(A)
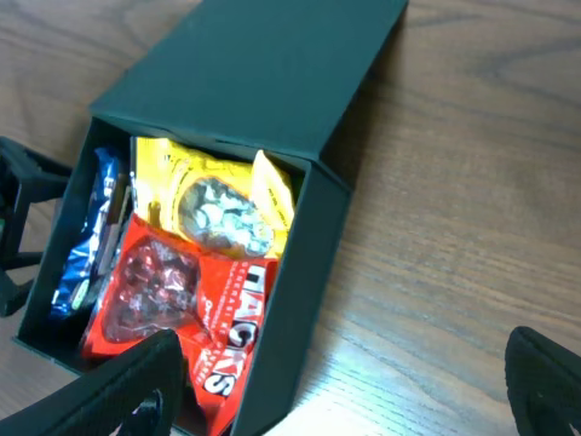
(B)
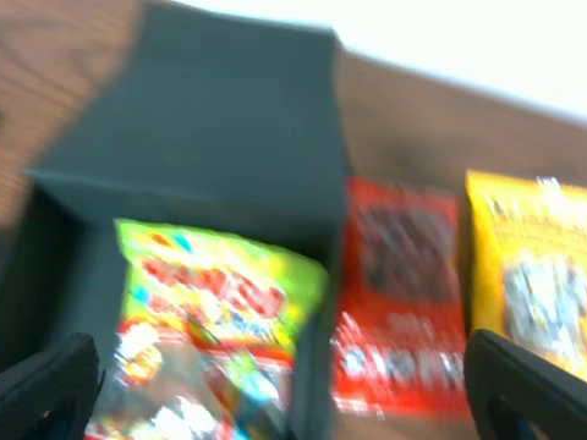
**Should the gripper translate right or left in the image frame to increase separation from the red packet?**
left

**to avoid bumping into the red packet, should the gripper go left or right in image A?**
right

